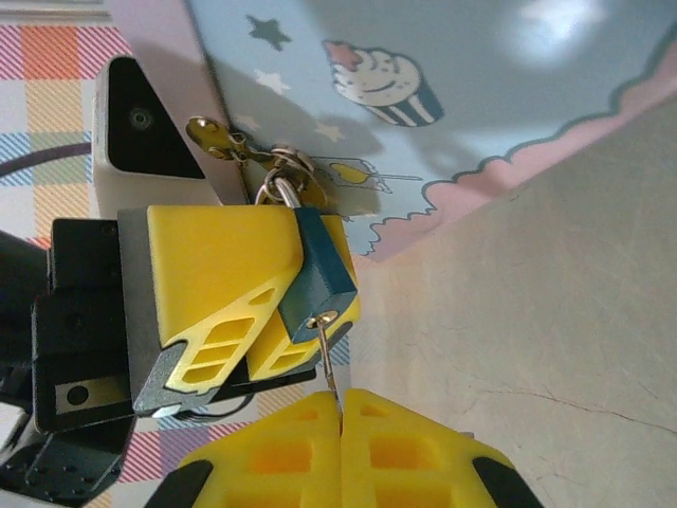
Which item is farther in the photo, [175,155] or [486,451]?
[175,155]

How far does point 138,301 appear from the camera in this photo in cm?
11.3

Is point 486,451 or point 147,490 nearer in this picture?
point 486,451

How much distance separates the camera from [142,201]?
155mm

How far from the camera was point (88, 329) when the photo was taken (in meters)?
0.132

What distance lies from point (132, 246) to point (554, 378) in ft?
0.506

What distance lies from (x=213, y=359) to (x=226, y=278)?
0.98 inches

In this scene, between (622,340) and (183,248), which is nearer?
(183,248)

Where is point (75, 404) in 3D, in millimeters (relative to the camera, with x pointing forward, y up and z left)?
(130, -47, 81)

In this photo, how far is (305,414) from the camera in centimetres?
7.9

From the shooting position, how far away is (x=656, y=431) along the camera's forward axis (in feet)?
0.372

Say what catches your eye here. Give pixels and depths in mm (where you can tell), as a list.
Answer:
- pale blue cartoon-printed tin (497, 116)
- padlock (317, 277): 92 mm
- spare brass key (217, 138): 93 mm
- small ring (269, 185)

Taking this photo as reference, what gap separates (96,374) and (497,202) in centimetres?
17.4

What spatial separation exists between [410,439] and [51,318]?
0.381 ft

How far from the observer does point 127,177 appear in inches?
5.86

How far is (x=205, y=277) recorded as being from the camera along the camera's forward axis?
0.302 feet

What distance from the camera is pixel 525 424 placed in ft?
0.581

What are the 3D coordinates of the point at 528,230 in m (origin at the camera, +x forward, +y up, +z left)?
(0.168, 0.010, -0.079)
